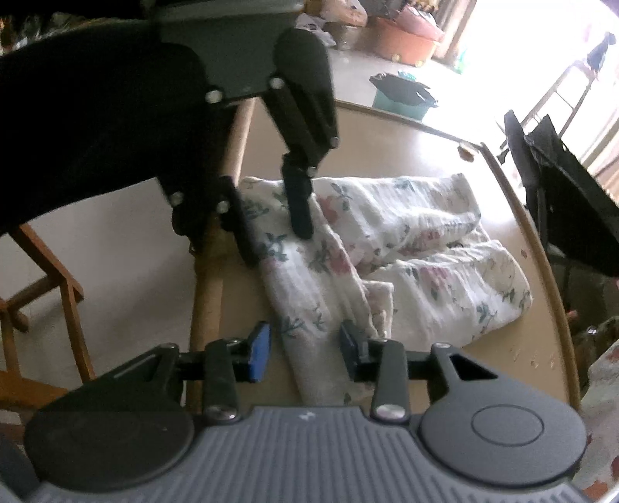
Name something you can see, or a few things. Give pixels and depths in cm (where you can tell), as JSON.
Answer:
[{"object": "tan table", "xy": [387, 136], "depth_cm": 32.7}, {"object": "white floral garment", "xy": [418, 248], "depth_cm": 21.1}, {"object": "wooden chair", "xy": [40, 290]}, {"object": "black chair", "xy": [561, 201]}, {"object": "teal bin", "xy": [402, 97], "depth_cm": 87.1}]

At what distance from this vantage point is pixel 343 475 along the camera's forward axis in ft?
0.120

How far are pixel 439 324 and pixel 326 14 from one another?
7.316 feet

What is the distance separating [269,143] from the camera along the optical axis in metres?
0.272

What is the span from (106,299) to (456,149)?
768mm

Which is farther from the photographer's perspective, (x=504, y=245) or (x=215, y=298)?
(x=504, y=245)

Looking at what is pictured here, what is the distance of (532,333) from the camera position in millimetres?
225

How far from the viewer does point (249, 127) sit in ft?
0.905

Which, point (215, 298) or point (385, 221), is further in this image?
point (385, 221)

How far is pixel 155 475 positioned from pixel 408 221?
0.695 ft

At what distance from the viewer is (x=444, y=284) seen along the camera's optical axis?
0.189 m

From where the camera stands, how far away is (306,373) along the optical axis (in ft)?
0.510

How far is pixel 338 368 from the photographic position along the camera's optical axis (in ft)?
0.515

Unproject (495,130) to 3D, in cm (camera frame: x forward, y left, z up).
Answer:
(160.3, -137.9, 95.5)

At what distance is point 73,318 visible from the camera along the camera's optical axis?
1.357 ft

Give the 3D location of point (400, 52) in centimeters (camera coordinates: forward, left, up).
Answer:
(169.6, -72.6, 160.5)

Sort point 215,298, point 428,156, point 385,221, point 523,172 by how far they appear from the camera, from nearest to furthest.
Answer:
point 215,298, point 385,221, point 428,156, point 523,172

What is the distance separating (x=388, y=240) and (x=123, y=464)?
19.5cm
